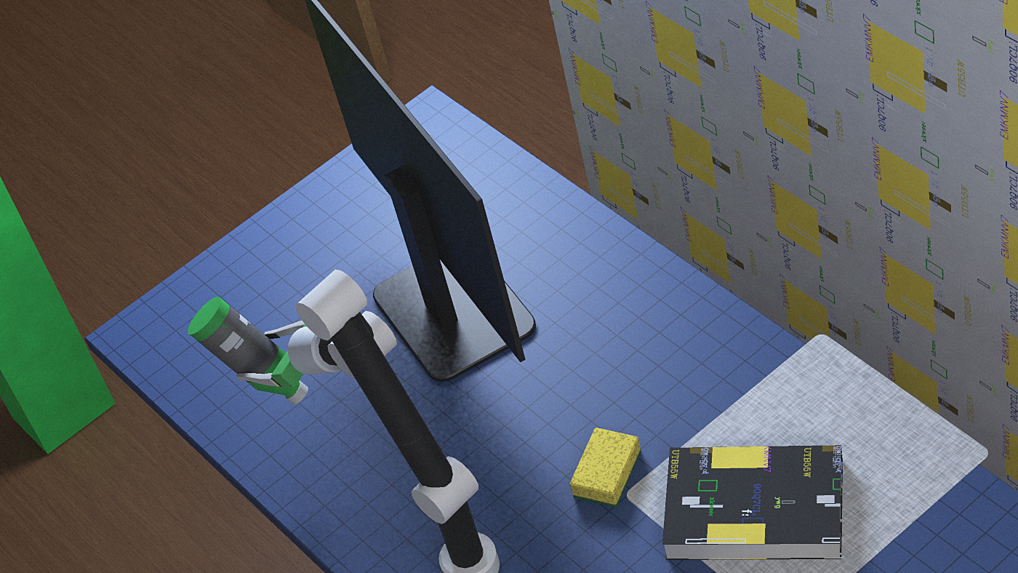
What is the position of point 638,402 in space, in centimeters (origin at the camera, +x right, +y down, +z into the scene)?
(17.4, 15.6, 289.5)

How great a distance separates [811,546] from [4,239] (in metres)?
1.739

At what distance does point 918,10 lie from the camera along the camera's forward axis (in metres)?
2.697

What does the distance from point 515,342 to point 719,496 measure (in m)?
0.327

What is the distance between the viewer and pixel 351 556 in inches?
110.68

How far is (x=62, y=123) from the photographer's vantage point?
4.763 meters

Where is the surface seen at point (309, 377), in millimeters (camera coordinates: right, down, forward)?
(-282, 129, 3028)

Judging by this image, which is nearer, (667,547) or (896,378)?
(667,547)

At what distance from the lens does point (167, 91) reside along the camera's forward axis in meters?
4.770

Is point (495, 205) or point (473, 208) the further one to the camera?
point (495, 205)

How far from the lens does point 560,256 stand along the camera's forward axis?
3.095 meters

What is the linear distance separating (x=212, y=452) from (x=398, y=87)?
1.810 metres

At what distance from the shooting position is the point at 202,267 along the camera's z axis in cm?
320.8

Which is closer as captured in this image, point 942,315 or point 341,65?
point 341,65

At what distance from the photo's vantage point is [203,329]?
2758 mm

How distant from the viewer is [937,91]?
2.774 metres

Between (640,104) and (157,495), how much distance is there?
124.2 centimetres
